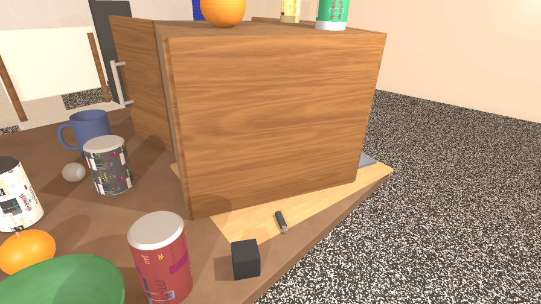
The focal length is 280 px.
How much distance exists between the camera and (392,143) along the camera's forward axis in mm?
2235

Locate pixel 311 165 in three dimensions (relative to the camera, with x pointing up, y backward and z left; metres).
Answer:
(-0.028, -0.575, -0.085)

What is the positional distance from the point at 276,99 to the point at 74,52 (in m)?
1.380

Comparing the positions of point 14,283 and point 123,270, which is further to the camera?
point 123,270

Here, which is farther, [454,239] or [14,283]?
[454,239]

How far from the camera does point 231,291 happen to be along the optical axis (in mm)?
402

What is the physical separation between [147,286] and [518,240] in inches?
67.64

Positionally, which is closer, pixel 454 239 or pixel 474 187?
pixel 454 239

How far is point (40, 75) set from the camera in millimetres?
1289

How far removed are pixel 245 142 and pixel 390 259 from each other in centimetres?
106.2

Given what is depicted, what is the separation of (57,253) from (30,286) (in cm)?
8.8

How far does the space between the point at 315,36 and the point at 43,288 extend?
0.536 metres

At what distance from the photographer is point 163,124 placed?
72.0cm

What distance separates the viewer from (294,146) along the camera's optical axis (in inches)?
21.10

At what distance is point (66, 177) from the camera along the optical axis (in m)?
0.598

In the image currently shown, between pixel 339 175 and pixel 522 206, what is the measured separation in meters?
1.626

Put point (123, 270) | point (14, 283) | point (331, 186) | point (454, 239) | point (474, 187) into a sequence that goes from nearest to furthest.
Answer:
point (14, 283)
point (123, 270)
point (331, 186)
point (454, 239)
point (474, 187)

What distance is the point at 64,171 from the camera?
0.597 metres

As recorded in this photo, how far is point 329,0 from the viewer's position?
0.497 m

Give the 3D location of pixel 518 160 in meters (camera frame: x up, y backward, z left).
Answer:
(-0.061, -2.062, -1.847)

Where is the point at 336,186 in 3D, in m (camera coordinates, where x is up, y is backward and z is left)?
(-0.078, -0.635, -0.150)

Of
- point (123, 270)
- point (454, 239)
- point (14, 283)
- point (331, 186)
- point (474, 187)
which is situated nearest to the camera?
point (14, 283)

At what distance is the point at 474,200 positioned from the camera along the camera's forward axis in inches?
63.72
